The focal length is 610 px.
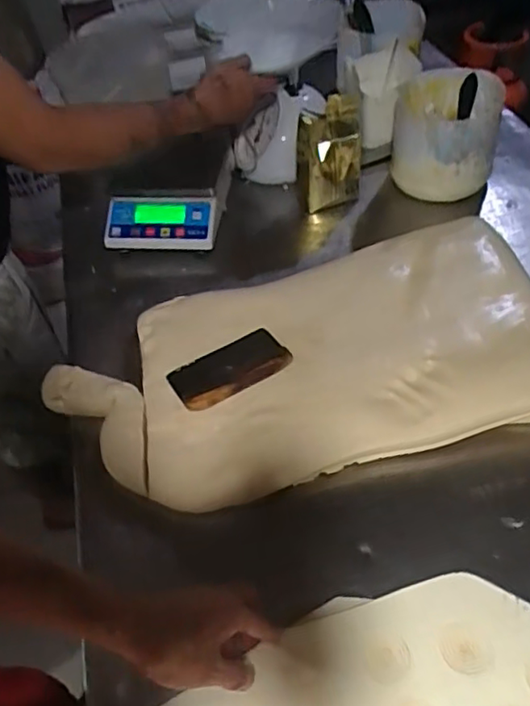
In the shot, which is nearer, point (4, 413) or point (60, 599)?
point (60, 599)

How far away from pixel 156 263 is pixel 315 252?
0.845ft

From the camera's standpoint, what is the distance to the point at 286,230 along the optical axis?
1.007m

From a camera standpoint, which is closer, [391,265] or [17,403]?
[391,265]

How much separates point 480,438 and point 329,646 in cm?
30.3

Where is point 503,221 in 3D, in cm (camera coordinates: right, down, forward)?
(38.4, -21.2, 101.0)

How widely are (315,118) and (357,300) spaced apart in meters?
0.315

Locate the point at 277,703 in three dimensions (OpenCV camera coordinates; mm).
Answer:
(10, 305, 520)

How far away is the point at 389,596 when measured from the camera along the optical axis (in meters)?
0.568

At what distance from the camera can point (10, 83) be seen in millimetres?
748

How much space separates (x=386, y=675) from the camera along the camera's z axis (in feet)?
1.740

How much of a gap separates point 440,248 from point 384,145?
34.1 centimetres

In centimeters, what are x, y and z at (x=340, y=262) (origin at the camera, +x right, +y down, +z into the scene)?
(11.0, -13.4, 91.1)

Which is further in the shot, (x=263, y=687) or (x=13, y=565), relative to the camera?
(x=263, y=687)

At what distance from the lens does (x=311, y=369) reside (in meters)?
0.751

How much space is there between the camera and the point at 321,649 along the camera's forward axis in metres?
0.545

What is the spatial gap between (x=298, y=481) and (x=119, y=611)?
0.953ft

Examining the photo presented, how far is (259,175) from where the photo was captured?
3.575ft

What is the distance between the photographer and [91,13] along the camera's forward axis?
2.073 meters

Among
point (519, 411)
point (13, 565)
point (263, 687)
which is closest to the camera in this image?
point (13, 565)

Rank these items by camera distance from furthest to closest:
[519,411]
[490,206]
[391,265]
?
[490,206], [391,265], [519,411]

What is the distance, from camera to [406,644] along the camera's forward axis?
54.3 centimetres

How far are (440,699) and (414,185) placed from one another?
0.761 meters
